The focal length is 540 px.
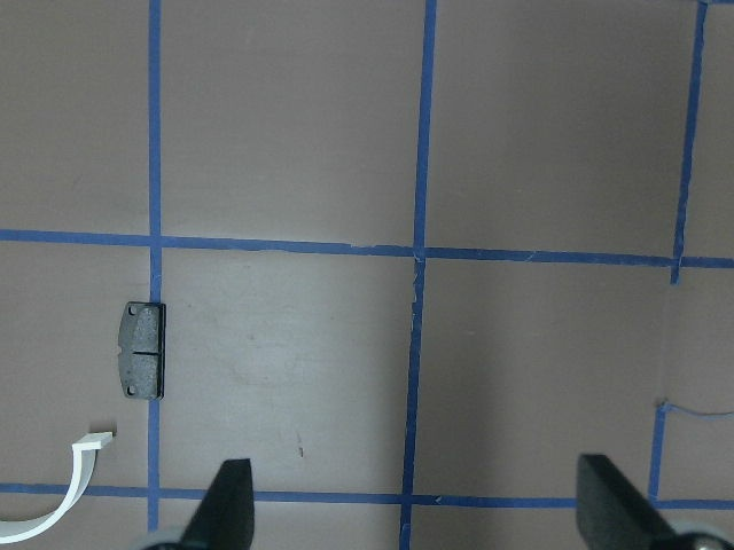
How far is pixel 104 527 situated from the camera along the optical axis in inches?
20.81

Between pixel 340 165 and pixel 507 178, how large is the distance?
5.98 inches

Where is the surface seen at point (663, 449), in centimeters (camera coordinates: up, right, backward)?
(-17.6, 28.8, -53.8)

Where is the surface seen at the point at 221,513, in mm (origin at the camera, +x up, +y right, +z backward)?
(-51, -33, -114)

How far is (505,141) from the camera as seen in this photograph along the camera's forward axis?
1.578ft

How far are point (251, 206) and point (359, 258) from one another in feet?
0.353

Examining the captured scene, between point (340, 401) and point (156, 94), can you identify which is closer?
point (156, 94)

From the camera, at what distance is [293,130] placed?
47.4 cm

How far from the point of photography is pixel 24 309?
0.491 m

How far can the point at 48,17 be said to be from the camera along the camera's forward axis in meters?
0.452

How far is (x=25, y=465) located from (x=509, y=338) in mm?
481

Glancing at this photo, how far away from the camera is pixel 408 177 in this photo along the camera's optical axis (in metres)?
0.484

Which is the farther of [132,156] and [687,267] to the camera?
[687,267]

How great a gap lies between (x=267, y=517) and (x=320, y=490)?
0.059m

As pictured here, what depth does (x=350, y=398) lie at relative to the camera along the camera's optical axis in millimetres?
515

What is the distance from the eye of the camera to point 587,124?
18.92 inches

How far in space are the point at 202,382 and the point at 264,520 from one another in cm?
15.4

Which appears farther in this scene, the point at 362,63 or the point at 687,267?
the point at 687,267

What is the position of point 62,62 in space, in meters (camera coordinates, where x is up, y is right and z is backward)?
(0.182, -0.269, -0.458)

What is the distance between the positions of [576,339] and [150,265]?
0.404m

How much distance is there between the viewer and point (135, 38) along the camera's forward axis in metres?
0.457
